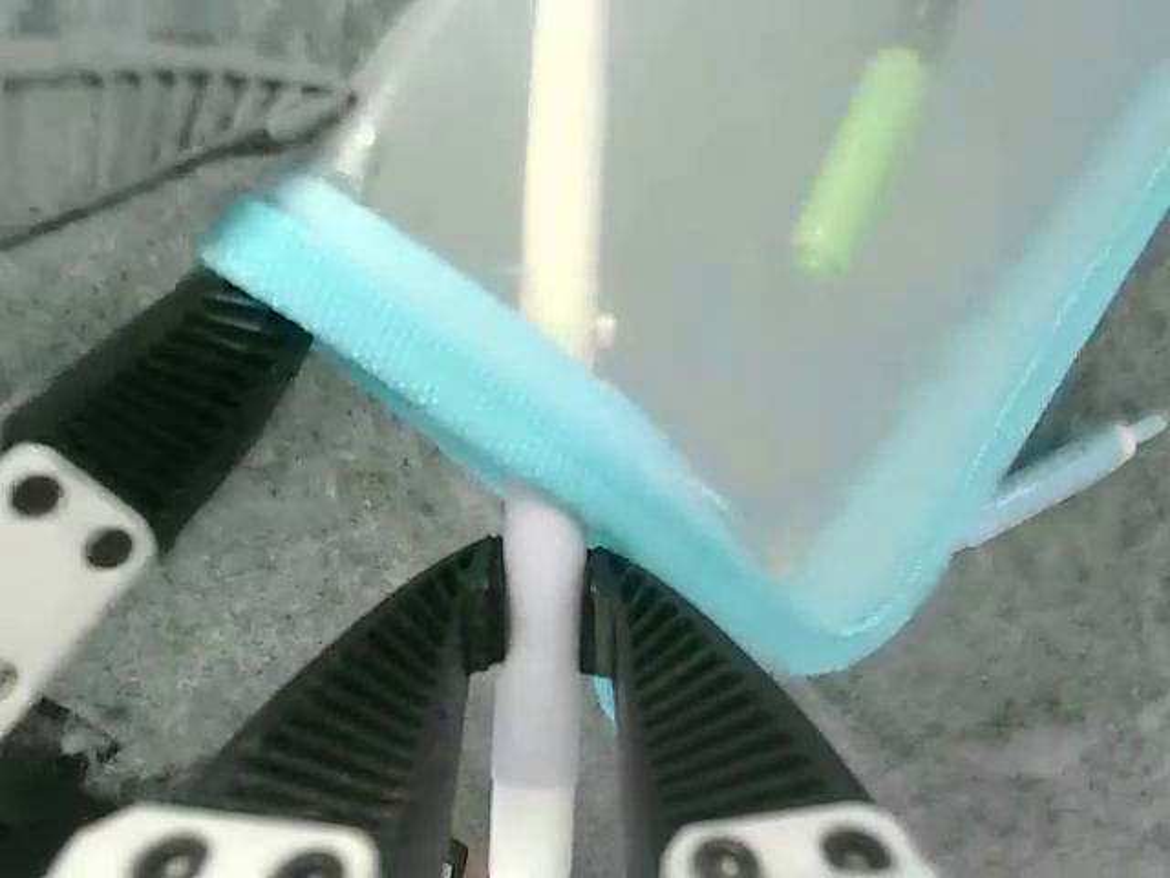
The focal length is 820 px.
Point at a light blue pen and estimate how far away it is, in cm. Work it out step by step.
Position in the image: (1070, 467)
Endpoints: (1045, 458), (1066, 498)
Span in pixels = sqrt((1066 - 1045)**2 + (498 - 458)**2) = 45 px
True span ~ 1.3 cm
Distance = focal length * true span / span in pixels = 820 * 1.3 / 45 = 23.7 cm
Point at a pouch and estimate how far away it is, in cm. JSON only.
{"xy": [732, 273], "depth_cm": 20.3}
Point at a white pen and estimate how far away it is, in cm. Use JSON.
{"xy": [538, 750], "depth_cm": 13.1}
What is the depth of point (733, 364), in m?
0.21
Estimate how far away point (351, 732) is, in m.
0.09
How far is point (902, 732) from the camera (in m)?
0.26
